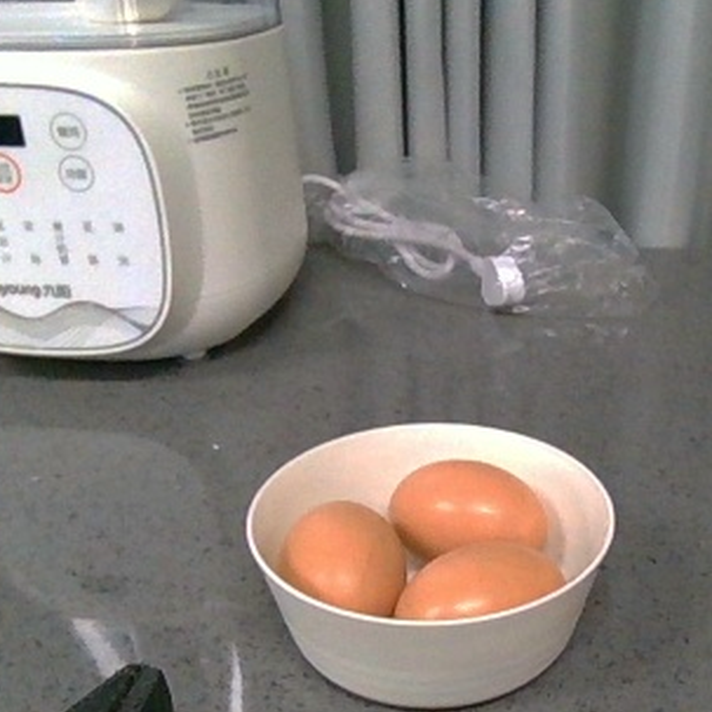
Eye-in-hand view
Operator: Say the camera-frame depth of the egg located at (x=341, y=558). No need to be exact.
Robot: That's 30 centimeters.
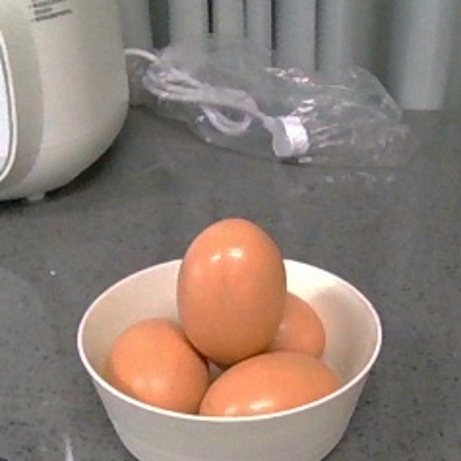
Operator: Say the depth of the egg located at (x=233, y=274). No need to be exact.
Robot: That's 29 centimeters.
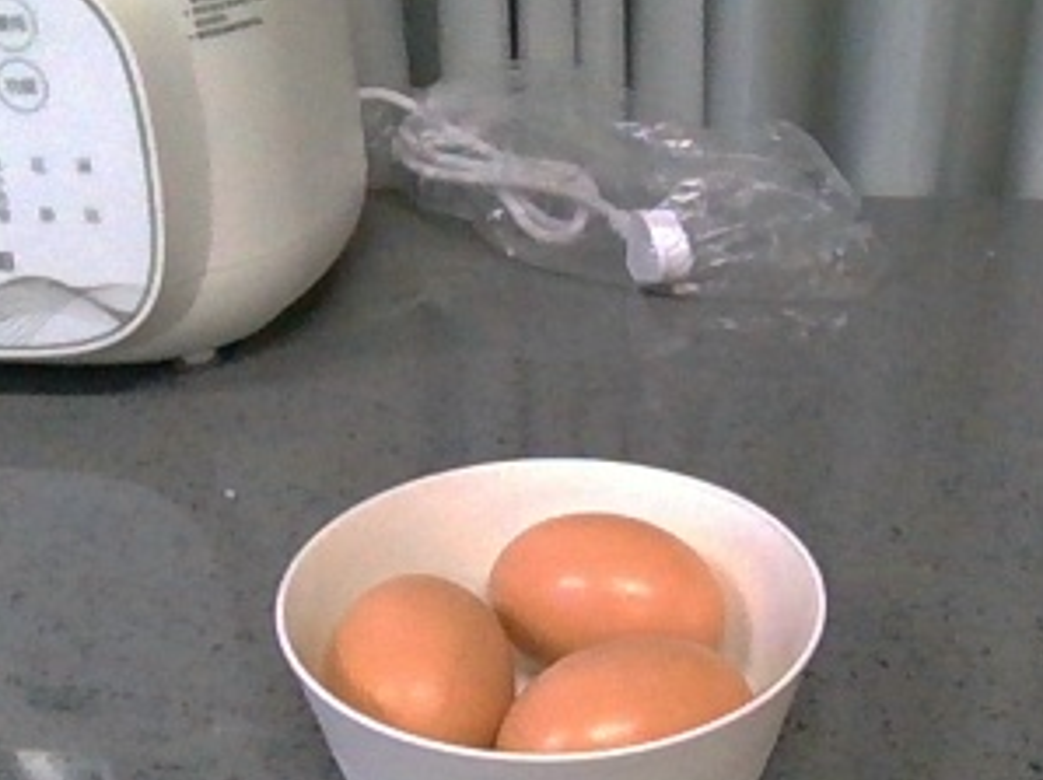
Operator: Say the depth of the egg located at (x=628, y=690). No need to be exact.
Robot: That's 28 centimeters.
